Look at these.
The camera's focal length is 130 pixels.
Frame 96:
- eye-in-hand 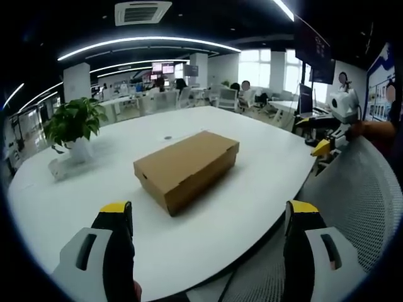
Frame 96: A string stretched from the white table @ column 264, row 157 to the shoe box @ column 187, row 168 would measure 0.353m.
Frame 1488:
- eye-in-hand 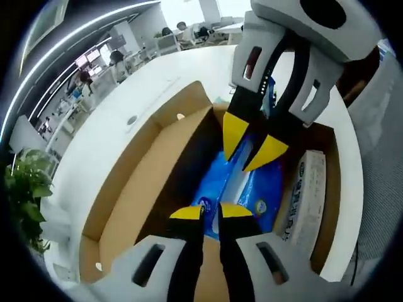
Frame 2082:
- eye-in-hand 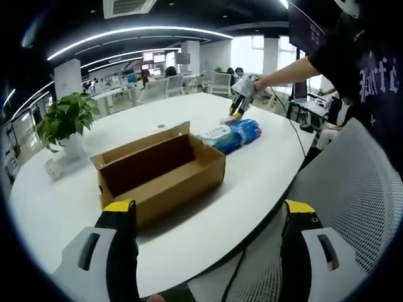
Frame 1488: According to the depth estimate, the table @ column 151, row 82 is 0.510m from the camera.
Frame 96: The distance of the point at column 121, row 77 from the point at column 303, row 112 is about 7.201m.
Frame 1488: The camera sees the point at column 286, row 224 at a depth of 0.105m.
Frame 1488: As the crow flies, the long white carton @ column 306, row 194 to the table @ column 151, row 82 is 0.633m.
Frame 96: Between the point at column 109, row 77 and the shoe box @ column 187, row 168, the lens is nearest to the shoe box @ column 187, row 168.
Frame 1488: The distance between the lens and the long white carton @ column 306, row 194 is 0.095m.
